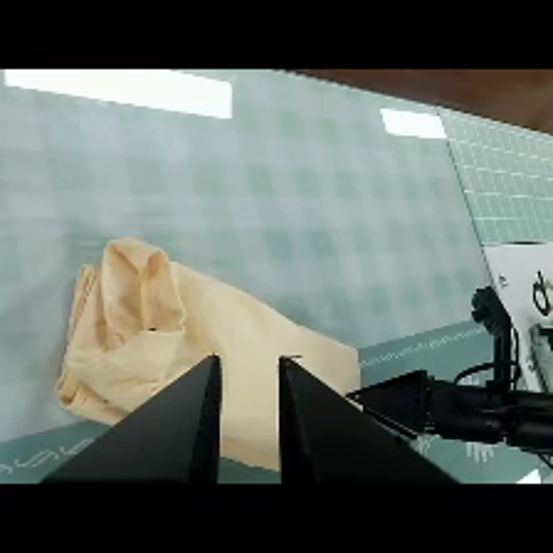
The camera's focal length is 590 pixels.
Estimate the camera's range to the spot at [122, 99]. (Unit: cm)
57.2 cm

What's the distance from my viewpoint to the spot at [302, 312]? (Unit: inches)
25.6 in

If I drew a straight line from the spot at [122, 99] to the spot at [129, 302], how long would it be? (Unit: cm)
21.0 cm

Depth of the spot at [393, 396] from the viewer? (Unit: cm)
53.8 cm

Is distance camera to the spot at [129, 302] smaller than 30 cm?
no

